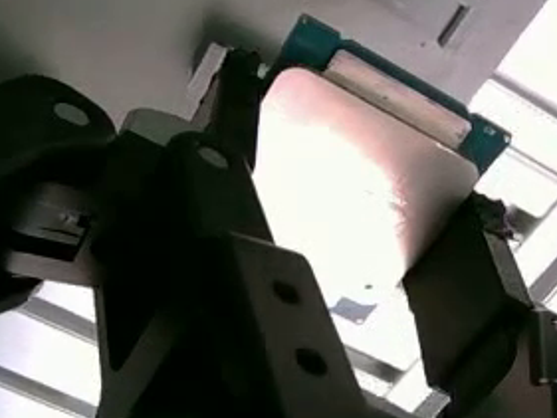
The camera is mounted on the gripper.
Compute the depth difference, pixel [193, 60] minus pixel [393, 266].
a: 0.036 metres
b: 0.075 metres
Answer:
b
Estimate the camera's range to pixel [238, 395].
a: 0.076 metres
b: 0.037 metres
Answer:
a
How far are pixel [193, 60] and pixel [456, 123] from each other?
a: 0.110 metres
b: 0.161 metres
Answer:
a
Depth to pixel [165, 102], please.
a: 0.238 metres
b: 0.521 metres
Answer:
a
